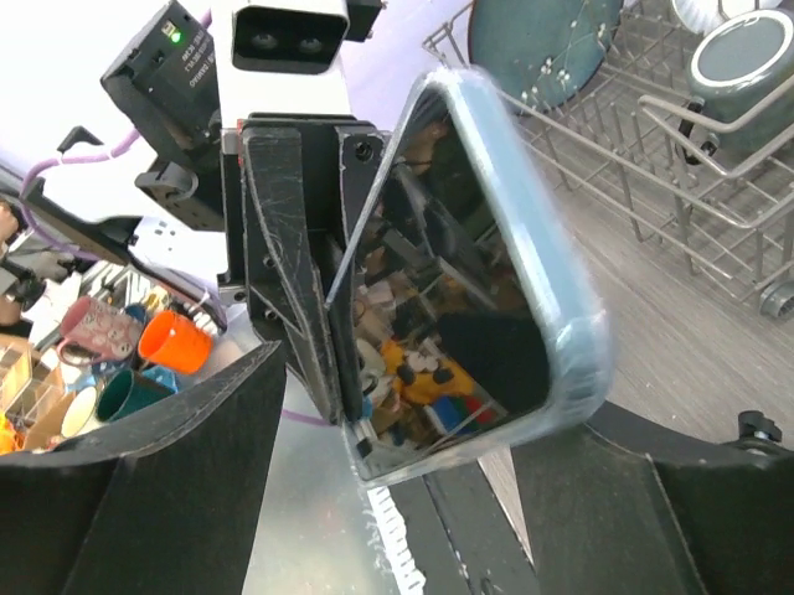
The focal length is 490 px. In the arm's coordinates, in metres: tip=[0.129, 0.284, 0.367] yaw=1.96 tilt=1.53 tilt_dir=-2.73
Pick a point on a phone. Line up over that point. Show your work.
Phone: pixel (484, 341)
Where the gripper would land: (621, 546)
Offset right in the picture ≈ 0.044 m, ignoring height (the point only appears left of the landing spot because of the viewpoint)
Offset up in the picture ≈ -0.028 m, ignoring height (the point only appears above the landing spot because of the viewpoint)
Picture right, in the arm's axes = (cos(yaw), sin(yaw)) = (cos(1.96), sin(1.96)) = (-0.379, 0.925)
Picture up, in the arm's axes = (-sin(yaw), cos(yaw)) = (-0.925, -0.379)
Move = offset right * picture right + offset up * picture up = 0.044 * (-0.379, 0.925) + (-0.028) * (-0.925, -0.379) = (0.009, 0.051) m
Target = tip + move = (0.129, 0.284) + (0.009, 0.051) = (0.138, 0.335) m
Distance to move = sqrt(0.009^2 + 0.051^2) = 0.052 m
Lined up to begin with (within 0.02 m)? 0.052 >= 0.02, so no
